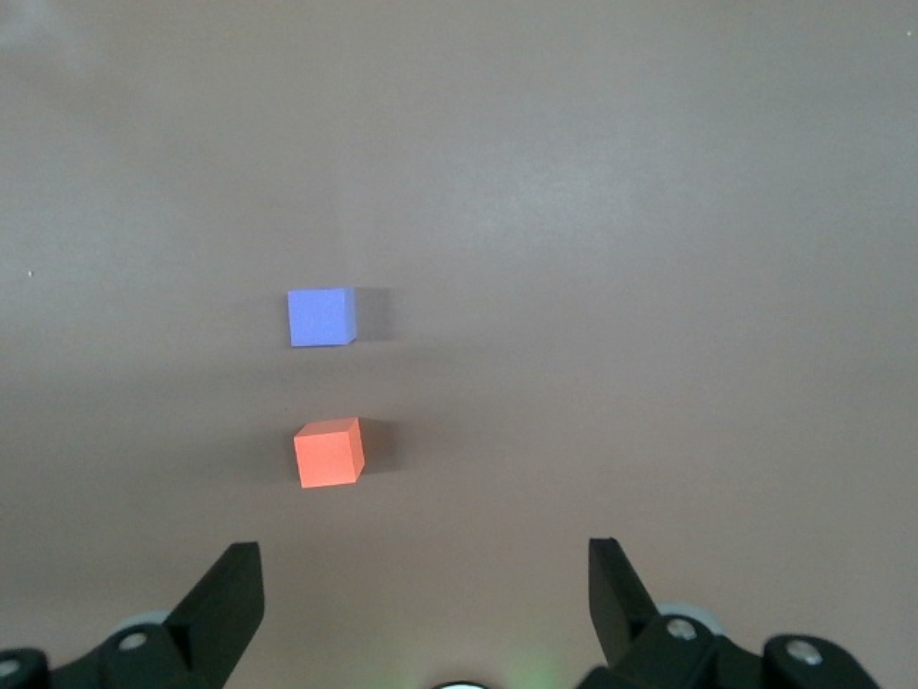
> Viewing this photo on a small screen that starts at the top and scrolls down, which of the blue block at (x=323, y=319) or the orange block at (x=330, y=445) comes into view first?
the blue block
> If this image were a map with north pointing down, which of the orange block at (x=330, y=445) or the blue block at (x=323, y=319) would lie further north?
the orange block
